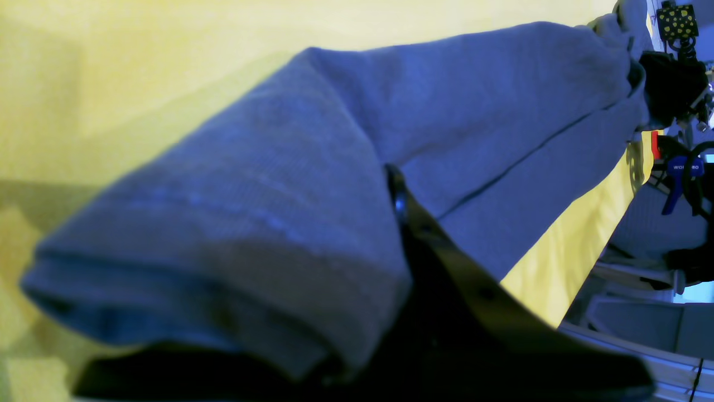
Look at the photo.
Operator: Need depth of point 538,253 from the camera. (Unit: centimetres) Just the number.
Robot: 25.2
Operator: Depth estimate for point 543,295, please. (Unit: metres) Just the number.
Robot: 0.261
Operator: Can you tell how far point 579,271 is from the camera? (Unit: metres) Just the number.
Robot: 0.312
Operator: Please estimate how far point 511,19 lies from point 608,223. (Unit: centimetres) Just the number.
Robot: 28.8
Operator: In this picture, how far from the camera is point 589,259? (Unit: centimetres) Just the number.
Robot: 32.8
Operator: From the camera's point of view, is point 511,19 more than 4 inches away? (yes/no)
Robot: Yes.
